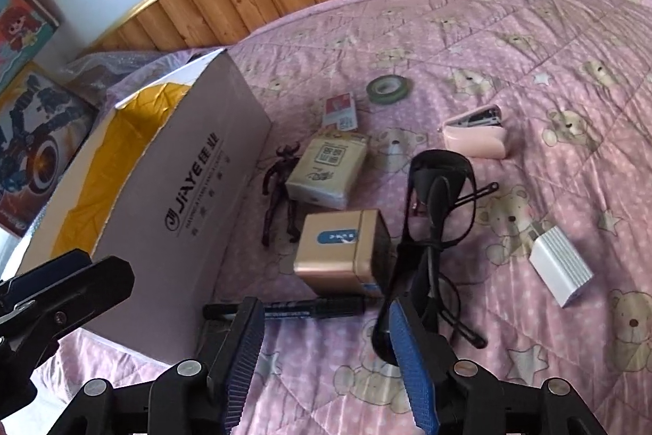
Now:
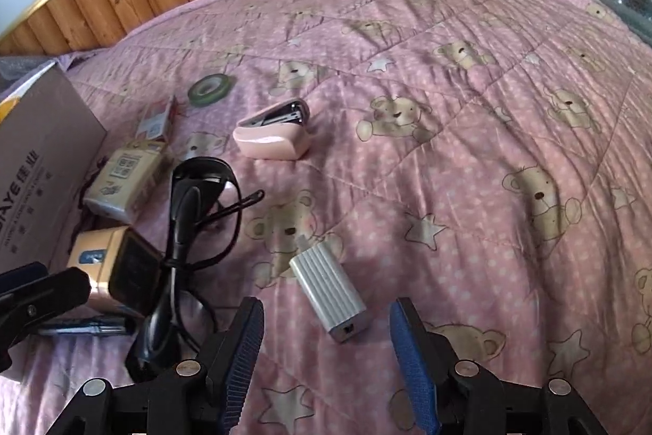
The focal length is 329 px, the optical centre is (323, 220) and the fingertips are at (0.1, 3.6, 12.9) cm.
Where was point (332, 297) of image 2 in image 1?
[574, 269]
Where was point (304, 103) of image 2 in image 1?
[498, 109]
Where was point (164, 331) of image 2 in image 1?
[421, 305]
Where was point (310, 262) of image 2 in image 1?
[553, 241]
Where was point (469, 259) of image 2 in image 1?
[639, 243]
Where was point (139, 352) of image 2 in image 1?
[390, 327]
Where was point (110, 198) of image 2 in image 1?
[323, 183]
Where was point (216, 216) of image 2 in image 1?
[459, 203]
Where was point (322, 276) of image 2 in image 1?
[565, 252]
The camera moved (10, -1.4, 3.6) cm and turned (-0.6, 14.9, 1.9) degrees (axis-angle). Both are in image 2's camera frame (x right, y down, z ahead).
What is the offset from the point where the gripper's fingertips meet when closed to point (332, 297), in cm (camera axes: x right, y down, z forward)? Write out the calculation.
Same point in image 1: (574, 269)
Lens distortion: too large to triangulate
Depth ≈ 14.9 cm
Right of the camera = (x - centre x) * depth / focal length = (332 - 323) * 14.9 / 329 = 0.4 cm
Down from the camera = (y - centre y) * depth / focal length = (297 - 220) * 14.9 / 329 = 3.5 cm
From the fingertips = (right, down, depth) - fingertips = (0.4, 3.5, 14.9) - (0.1, 3.6, 12.9) = (0.3, -0.1, 2.0) cm
Between the fingers? no
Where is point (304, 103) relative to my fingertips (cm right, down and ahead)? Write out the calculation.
Same point in image 1: (498, 109)
Lens distortion: too large to triangulate
Depth ≈ 25.1 cm
Right of the camera ≈ -1.5 cm
Down from the camera ≈ -9.3 cm
From the fingertips = (right, down, depth) - fingertips = (-1.5, -9.3, 25.1) - (0.1, 3.6, 12.9) = (-1.6, -12.9, 12.2) cm
Between the fingers? no
